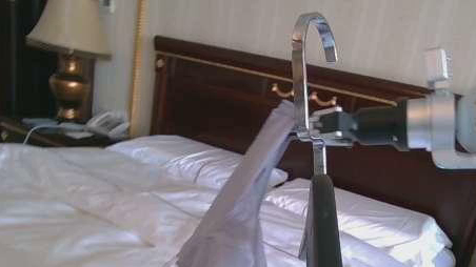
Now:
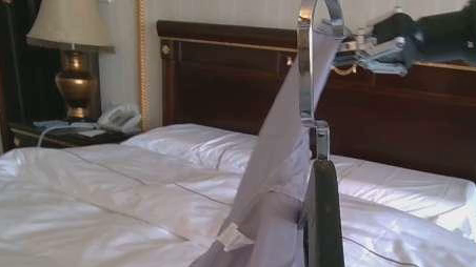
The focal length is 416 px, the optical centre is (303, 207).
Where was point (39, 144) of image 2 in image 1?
[25, 141]
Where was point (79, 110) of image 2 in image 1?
[70, 111]
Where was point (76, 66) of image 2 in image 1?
[72, 70]
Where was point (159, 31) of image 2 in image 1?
[156, 45]
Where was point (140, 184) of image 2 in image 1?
[116, 190]
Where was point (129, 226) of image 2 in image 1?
[99, 228]
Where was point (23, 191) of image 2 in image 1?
[3, 185]
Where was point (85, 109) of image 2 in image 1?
[76, 111]
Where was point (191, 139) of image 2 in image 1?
[174, 150]
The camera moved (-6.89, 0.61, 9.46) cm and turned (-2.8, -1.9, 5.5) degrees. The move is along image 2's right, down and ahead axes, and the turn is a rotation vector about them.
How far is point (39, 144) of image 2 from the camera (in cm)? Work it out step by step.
In image 1: (25, 141)
Lens distortion: small
With the camera's turn undone = (25, 141) rotated by (2.8, 1.9, -5.5) degrees = (37, 148)
Parallax in y = 148 - 144 = 4 px, too small to triangulate
Estimated depth ~ 212.6 cm
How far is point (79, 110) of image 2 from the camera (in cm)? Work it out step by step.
In image 1: (70, 111)
Lens distortion: small
With the camera's turn undone = (70, 111) rotated by (2.8, 1.9, -5.5) degrees = (76, 113)
Parallax in x = 76 - 79 = -3 px, too small to triangulate
Estimated depth ~ 244.8 cm
